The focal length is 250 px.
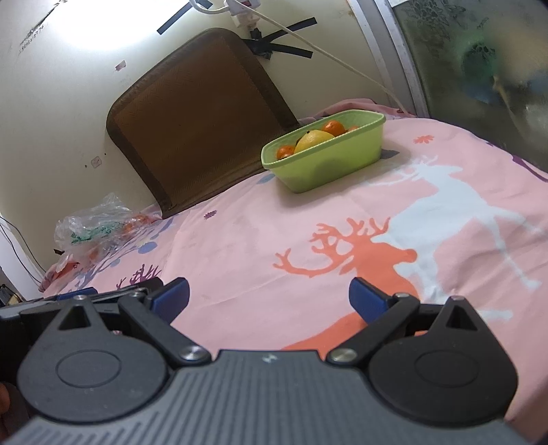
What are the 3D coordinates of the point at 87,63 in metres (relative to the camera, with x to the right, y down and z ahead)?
(-0.460, -0.396, 0.428)

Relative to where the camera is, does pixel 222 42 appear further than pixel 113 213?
No

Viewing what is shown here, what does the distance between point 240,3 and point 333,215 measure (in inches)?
17.46

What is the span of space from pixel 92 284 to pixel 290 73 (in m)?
0.610

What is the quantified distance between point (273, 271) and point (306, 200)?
11.1 cm

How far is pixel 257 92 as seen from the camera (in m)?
0.500

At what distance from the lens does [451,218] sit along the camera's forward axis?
0.164m

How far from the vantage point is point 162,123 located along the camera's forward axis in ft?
1.688

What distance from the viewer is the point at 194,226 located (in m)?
0.397

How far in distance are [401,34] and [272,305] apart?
58.4cm

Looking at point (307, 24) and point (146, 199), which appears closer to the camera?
point (307, 24)

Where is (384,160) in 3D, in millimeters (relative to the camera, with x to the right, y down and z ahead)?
(145, -75, 292)

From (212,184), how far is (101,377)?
53.1 centimetres

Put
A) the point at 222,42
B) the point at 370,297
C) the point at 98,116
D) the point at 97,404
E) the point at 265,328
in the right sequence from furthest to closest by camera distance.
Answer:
the point at 98,116, the point at 222,42, the point at 265,328, the point at 370,297, the point at 97,404

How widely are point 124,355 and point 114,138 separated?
627 millimetres

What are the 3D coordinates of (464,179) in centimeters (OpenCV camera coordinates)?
(18.7, -3.9, 18.9)

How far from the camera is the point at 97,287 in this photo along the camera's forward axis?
376mm

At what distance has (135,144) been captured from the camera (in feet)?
1.745

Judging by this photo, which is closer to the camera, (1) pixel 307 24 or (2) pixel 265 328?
(2) pixel 265 328

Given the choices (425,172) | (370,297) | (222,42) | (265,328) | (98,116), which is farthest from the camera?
(98,116)

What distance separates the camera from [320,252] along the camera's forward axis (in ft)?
0.697

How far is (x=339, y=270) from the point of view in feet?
0.606

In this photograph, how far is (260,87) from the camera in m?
0.495
